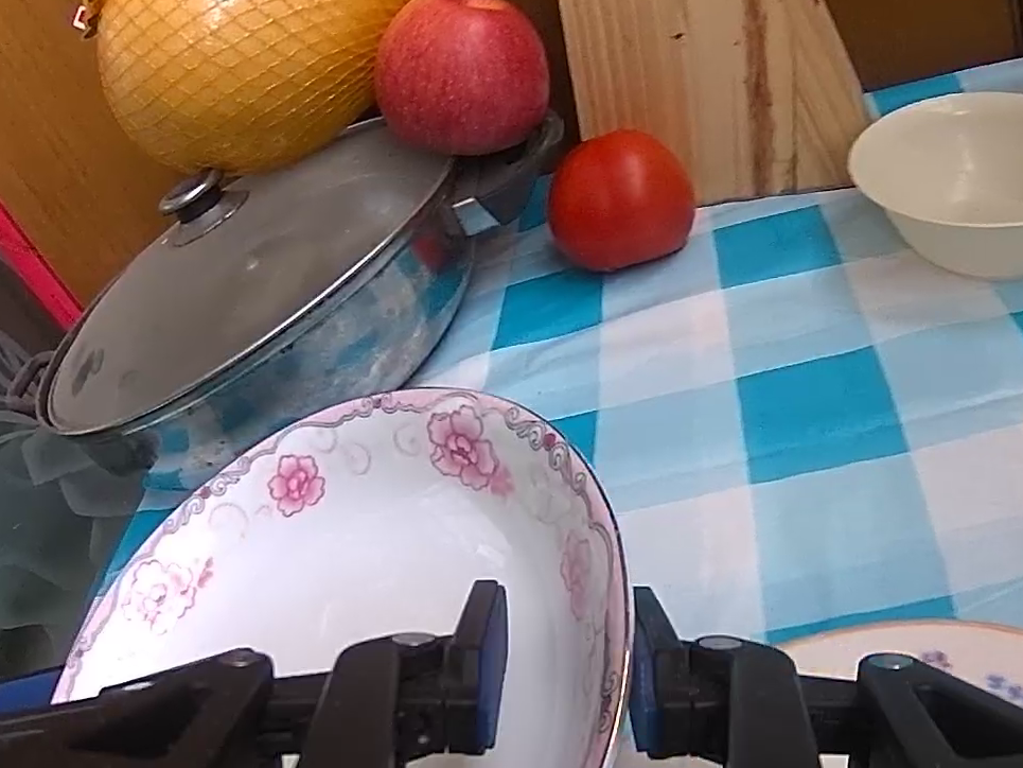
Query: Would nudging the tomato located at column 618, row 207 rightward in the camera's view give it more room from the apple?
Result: yes
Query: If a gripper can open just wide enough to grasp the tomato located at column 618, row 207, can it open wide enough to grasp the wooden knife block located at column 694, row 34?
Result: no
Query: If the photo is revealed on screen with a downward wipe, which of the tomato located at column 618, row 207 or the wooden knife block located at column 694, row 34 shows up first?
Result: the wooden knife block
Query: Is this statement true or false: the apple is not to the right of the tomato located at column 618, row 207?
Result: true
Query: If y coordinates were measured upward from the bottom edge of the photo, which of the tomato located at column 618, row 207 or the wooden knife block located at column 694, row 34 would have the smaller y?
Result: the tomato
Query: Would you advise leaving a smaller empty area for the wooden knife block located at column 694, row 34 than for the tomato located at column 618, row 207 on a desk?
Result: no
